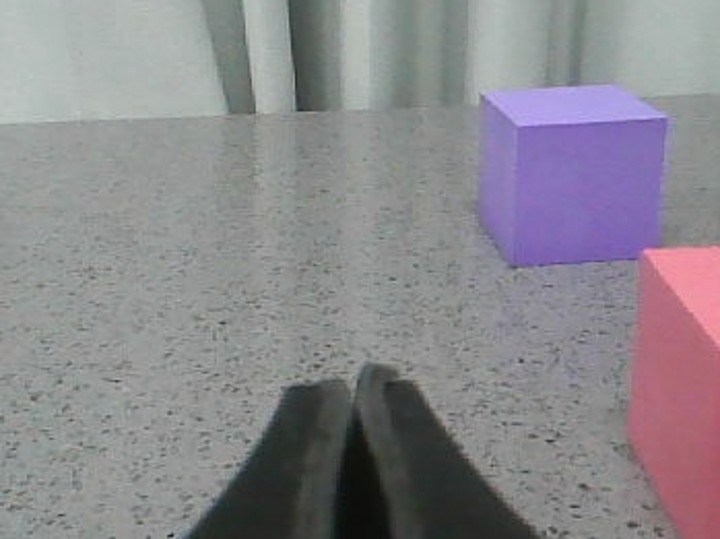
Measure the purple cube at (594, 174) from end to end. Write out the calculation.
Physical size ~ 7.9 cm
Edge pixels: (479, 174), (661, 174)
Size in pixels = 661 - 479 = 182 px
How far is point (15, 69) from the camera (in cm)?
63.8
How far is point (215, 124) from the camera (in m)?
0.634
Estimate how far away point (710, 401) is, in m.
0.227
